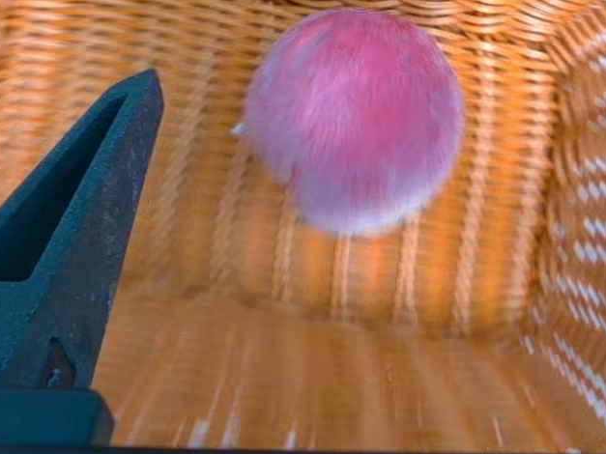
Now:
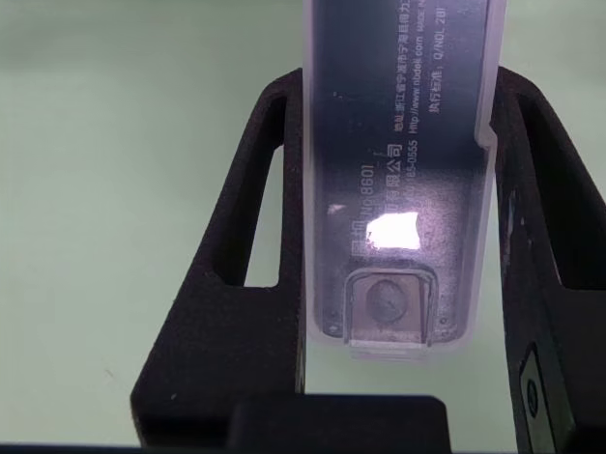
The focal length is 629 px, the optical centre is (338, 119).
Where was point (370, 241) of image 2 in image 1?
out of view
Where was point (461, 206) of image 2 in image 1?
moved
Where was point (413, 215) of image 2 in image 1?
out of view
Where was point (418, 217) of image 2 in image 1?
out of view
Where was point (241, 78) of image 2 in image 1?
out of view
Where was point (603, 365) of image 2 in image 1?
on the gripper
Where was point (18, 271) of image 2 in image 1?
out of view
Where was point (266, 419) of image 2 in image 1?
on the gripper
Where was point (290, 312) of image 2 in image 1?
on the gripper
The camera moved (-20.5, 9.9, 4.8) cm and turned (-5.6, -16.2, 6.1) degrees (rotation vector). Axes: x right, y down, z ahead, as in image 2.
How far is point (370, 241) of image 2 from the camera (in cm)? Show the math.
In image 1: out of view, so can't triangulate
Depth ~ 11.4 cm
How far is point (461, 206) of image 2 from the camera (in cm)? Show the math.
In image 1: it moved, so can't triangulate
Depth ~ 11.1 cm
